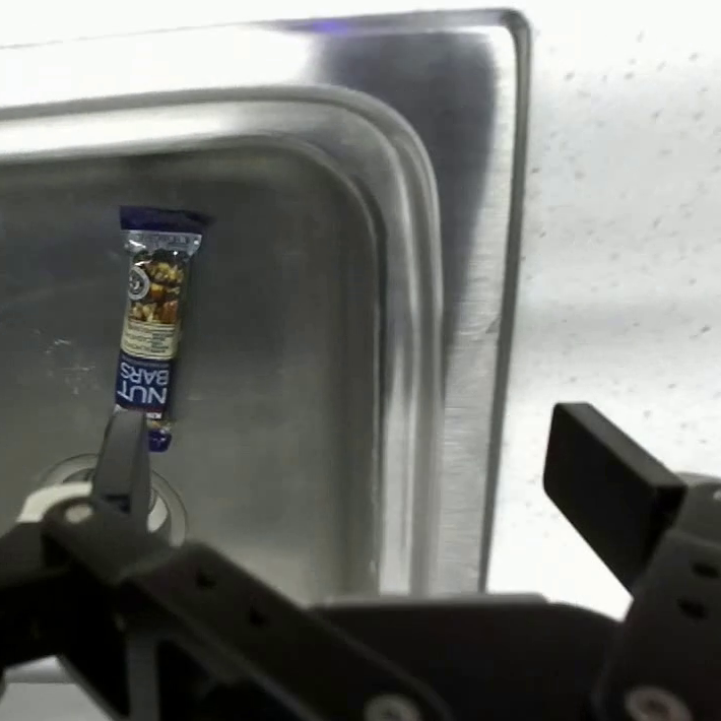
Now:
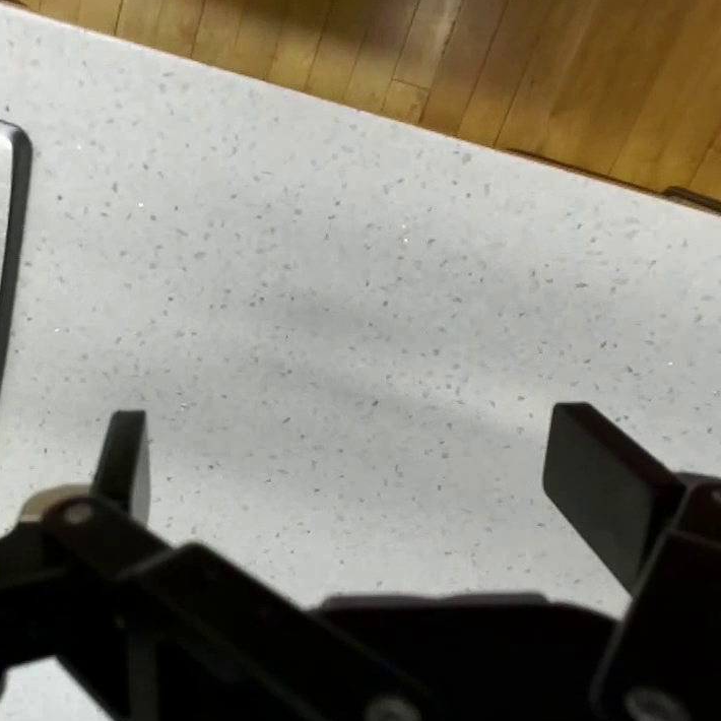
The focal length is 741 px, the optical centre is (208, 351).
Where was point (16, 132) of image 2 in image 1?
[506, 15]
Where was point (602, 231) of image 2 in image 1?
out of view
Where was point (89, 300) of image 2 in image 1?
[617, 186]
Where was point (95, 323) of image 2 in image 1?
[627, 211]
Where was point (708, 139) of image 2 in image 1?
out of view
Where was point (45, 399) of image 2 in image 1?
[570, 321]
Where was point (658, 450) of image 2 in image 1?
out of view
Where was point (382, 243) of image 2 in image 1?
out of view
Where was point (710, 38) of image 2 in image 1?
out of view
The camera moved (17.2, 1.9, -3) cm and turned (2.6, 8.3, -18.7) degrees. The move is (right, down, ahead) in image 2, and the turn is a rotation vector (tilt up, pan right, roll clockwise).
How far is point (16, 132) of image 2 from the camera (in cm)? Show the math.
Same point in image 1: (506, 15)
Lens distortion: small
With the camera's turn undone = (506, 15) rotated by (-2.6, -8.3, 18.7) degrees = (464, 159)
Shift in x = 464 - 16 = 448 px
Pixels from centre = 464 - 208 = 256 px
Depth = (focal length * move right - pixels from centre * move ahead) / shift = (741 * 17.2 - 256 * (-3)) / 448 = (12745.2 - (-768)) / 448 = 13513.2 / 448 = 30.2 cm
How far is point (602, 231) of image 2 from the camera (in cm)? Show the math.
Same point in image 1: out of view, so can't triangulate
Depth ~ 29.3 cm
